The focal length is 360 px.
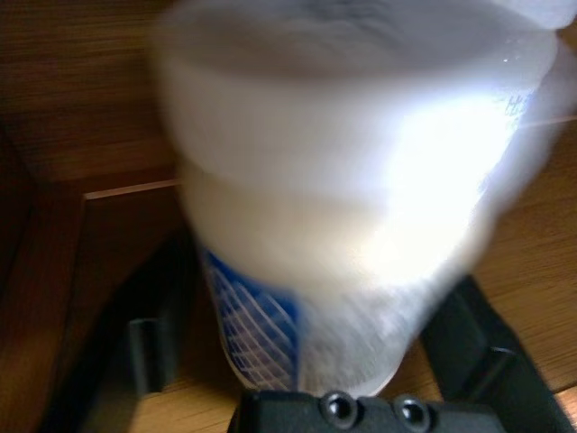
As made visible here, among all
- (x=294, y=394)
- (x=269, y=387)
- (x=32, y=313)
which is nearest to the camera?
(x=294, y=394)

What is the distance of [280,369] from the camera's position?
0.252 ft

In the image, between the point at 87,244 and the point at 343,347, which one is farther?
the point at 87,244

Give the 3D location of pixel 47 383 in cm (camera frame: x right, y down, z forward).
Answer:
(-7.3, 5.0, 10.7)

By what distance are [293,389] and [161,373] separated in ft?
0.095

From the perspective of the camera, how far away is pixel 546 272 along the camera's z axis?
0.148 meters

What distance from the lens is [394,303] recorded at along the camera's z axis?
0.071 m

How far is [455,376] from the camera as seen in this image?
0.080 metres

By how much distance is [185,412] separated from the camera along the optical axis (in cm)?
9.9

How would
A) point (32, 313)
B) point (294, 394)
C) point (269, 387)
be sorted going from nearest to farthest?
1. point (294, 394)
2. point (269, 387)
3. point (32, 313)

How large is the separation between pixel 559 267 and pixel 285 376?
138mm

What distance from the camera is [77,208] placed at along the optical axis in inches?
6.63

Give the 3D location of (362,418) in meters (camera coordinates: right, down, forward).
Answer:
(0.013, 0.034, 0.059)

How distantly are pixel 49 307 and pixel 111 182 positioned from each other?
0.070 meters

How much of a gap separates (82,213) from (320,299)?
145 mm

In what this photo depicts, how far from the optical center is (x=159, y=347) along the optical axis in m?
0.073

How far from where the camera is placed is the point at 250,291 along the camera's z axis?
0.220 ft

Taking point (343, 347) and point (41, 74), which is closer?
point (343, 347)

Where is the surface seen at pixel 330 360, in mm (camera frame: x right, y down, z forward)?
(9, 29, 73)

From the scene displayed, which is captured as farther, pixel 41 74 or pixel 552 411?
pixel 41 74

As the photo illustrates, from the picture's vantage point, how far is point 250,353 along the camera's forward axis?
79mm

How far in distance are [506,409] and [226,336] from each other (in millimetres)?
61

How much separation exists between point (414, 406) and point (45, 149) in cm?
18.1
